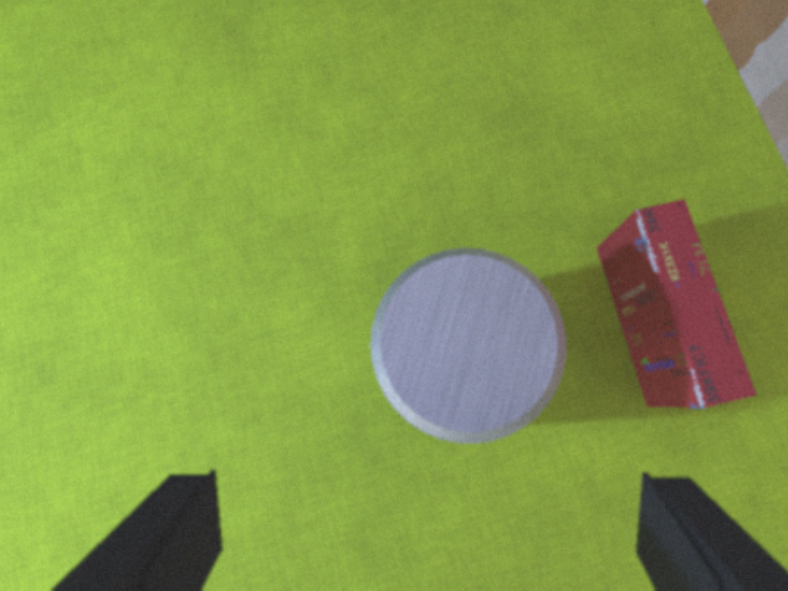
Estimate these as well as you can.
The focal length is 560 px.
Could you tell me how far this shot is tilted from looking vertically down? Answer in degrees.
12
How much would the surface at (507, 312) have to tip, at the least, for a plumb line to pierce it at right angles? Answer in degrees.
0
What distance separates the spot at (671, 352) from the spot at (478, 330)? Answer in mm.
108
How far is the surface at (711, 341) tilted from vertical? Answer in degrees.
90
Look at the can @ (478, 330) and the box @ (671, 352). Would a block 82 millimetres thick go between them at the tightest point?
No.
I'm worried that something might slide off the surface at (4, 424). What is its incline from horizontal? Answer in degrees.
0
